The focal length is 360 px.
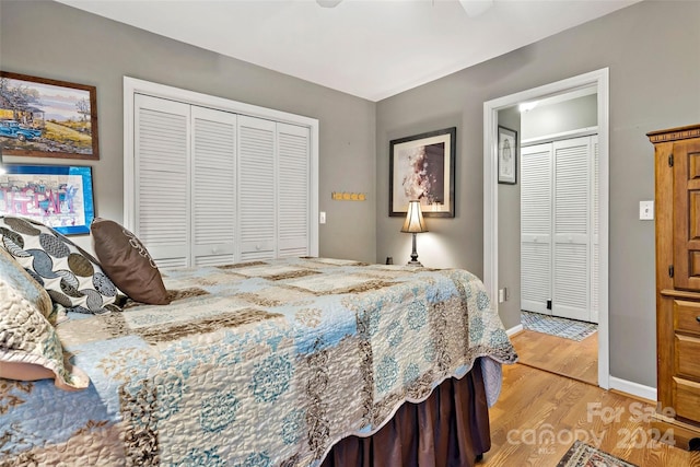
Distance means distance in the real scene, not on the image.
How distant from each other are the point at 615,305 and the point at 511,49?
2089 millimetres

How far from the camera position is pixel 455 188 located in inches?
134

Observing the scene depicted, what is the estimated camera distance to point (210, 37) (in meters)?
2.71

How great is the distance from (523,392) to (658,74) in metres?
2.17

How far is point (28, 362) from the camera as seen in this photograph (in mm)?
585

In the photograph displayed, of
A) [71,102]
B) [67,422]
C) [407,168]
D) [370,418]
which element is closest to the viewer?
[67,422]

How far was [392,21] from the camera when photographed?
8.22 feet

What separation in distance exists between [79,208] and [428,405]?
7.92 ft

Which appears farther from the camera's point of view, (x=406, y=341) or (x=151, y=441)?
(x=406, y=341)

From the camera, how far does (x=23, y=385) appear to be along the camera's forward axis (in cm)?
61

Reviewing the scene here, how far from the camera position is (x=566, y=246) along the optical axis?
407 centimetres

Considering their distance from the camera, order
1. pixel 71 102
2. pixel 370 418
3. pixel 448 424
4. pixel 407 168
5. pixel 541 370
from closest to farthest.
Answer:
1. pixel 370 418
2. pixel 448 424
3. pixel 71 102
4. pixel 541 370
5. pixel 407 168

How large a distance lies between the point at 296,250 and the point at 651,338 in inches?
109

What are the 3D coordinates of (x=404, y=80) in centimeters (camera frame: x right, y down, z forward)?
(54, -153, 358)

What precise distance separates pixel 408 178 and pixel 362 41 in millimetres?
1468

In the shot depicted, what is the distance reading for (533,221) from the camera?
4355 millimetres

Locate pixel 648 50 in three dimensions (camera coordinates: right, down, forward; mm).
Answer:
(1871, -1147, 2244)

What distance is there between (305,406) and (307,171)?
2.86 metres

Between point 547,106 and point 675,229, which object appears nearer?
point 675,229

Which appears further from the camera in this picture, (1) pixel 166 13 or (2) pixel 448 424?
(1) pixel 166 13

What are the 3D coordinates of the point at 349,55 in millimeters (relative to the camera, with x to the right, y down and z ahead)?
(-5, -1508, 3023)

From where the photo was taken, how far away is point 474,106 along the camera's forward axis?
3207 mm

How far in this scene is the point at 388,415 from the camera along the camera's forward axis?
1229 mm
